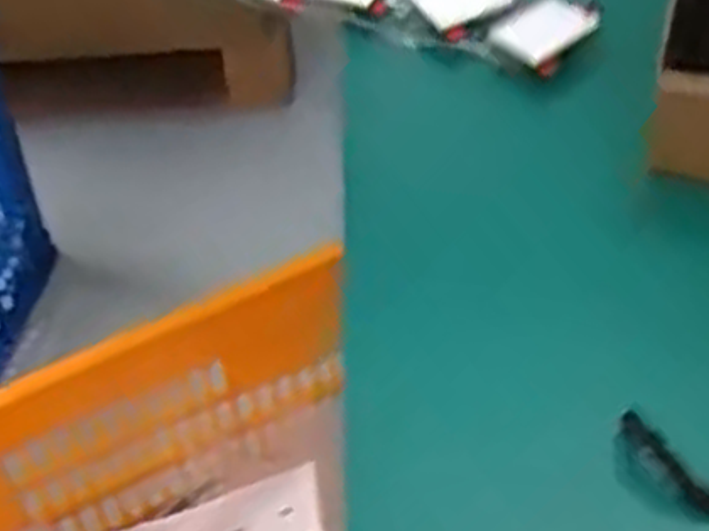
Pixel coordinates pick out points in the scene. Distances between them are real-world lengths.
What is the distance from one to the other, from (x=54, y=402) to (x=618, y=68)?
51.4 centimetres

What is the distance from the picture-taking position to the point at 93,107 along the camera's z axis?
5.063 ft

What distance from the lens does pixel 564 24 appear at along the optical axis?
0.63 metres

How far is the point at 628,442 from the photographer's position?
48.2 centimetres

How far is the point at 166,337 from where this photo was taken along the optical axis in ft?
3.09

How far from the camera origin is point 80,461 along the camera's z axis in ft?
3.26

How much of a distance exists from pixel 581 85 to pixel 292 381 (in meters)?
0.51

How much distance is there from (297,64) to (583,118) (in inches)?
40.98

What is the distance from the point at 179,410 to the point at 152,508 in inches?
4.49

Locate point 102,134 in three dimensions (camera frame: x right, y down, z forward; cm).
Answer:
(-31.5, -16.5, 156.4)

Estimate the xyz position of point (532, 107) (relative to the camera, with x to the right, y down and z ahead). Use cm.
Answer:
(8.6, -7.6, 59.8)

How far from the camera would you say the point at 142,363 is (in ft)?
3.11

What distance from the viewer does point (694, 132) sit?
0.54m

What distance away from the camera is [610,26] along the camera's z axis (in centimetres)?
62.2

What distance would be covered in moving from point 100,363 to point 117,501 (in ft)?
0.58

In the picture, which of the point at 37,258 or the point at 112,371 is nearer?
the point at 112,371

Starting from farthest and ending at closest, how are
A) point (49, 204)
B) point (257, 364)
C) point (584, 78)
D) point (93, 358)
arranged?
point (49, 204) > point (257, 364) > point (93, 358) > point (584, 78)

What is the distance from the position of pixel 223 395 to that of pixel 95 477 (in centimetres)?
12.2

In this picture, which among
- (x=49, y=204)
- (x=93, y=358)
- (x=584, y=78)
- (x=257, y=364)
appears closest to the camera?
(x=584, y=78)

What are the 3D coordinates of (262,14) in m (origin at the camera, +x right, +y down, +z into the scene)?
(-0.117, -0.320, 1.585)

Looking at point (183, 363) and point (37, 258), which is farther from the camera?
point (37, 258)

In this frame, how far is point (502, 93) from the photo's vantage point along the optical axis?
23.73 inches

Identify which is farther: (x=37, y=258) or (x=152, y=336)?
(x=37, y=258)
